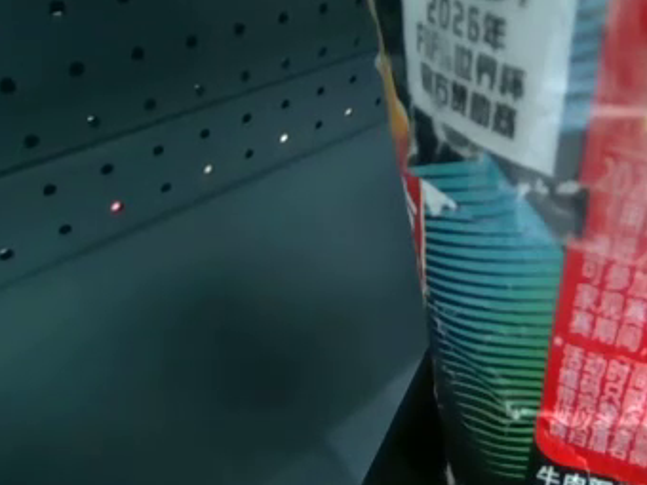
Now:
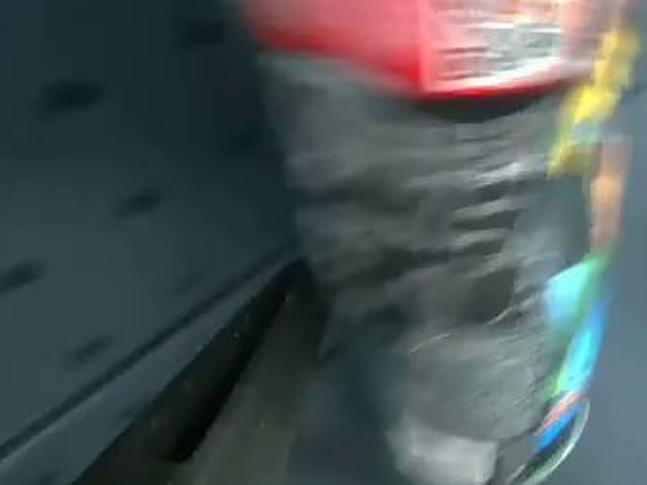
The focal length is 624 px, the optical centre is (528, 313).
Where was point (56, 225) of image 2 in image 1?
[27, 67]
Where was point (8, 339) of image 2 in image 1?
out of view
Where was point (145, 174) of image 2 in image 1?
[77, 56]
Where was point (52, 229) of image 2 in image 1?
[25, 68]
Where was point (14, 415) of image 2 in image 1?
out of view
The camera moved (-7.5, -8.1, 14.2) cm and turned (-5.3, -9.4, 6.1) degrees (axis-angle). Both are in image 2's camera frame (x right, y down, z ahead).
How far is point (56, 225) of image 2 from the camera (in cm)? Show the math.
Match in image 1: (27, 67)
Lens distortion: too large to triangulate
Depth ~ 11.1 cm
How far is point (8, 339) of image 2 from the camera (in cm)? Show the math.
Match in image 1: out of view, so can't triangulate
Depth ~ 11.4 cm
